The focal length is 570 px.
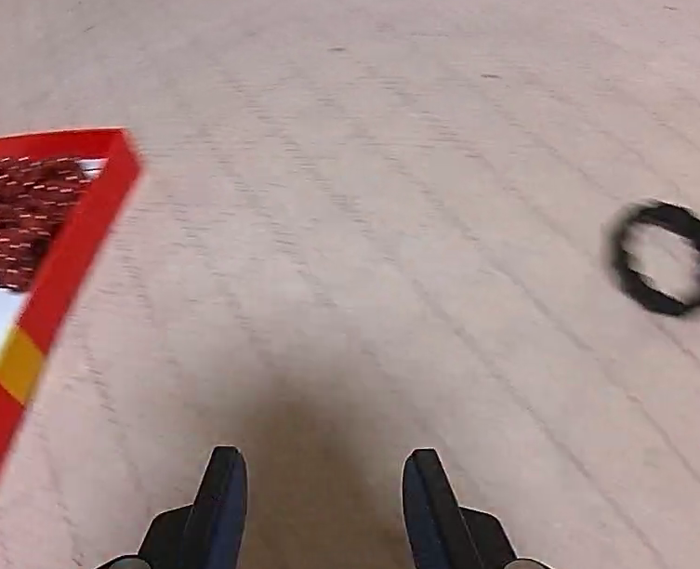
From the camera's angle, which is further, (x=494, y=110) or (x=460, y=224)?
(x=494, y=110)

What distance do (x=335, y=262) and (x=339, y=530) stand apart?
0.113 meters

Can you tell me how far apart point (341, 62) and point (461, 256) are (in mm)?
162

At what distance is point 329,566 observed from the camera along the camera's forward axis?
17.1 cm

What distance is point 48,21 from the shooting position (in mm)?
468

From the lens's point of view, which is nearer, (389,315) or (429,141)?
(389,315)

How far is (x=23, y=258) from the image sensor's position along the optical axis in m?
0.237

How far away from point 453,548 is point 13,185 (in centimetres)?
29.2

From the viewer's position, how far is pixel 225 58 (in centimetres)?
35.6

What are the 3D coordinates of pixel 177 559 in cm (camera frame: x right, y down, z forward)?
(-2.7, 4.3, 7.9)

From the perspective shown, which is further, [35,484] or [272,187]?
[272,187]

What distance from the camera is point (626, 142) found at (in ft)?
0.859

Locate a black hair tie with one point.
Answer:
(668,258)

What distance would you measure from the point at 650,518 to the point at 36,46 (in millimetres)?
566

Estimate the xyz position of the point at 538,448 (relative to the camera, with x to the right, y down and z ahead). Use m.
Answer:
(0.066, 0.056, 0.185)

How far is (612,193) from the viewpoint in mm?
245

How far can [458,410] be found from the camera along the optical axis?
0.651 ft

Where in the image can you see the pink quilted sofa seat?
(378,195)

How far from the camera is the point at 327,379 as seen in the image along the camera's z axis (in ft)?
0.699
